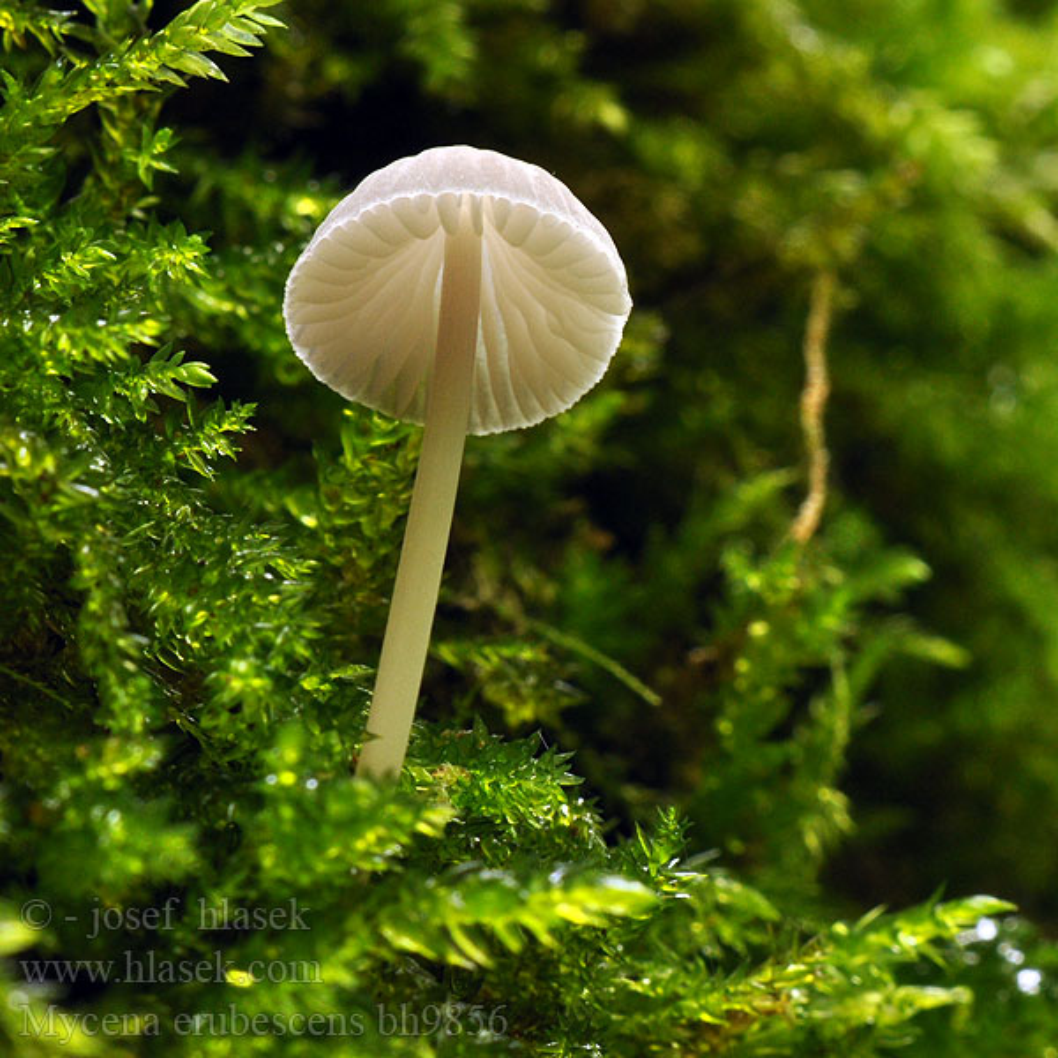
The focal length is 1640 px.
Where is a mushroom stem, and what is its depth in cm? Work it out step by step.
Location: (425, 510)
Edge pixels: (383, 774), (468, 214)
Span in the image = √((468 - 383)² + (774 - 214)²) = 566 px
Physical span ≈ 2.1 cm
Depth = focal length × physical span / span in the image = 1640 × 2.1 / 566 = 6.1 cm
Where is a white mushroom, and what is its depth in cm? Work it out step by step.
Location: (454, 342)
Edge pixels: (374, 771), (485, 152)
Span in the image = √((485 - 374)² + (771 - 152)²) = 629 px
Physical span ≈ 2.4 cm
Depth = focal length × physical span / span in the image = 1640 × 2.4 / 629 = 6.3 cm
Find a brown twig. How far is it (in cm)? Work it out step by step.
Location: (815, 406)
Edge pixels: (808, 540), (822, 272)
Span in the image = √((822 - 808)² + (540 - 272)²) = 268 px
Physical span ≈ 1.5 cm
Depth = focal length × physical span / span in the image = 1640 × 1.5 / 268 = 9.2 cm
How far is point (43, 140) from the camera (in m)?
0.06
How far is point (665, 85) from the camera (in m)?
0.10
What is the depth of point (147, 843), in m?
0.05
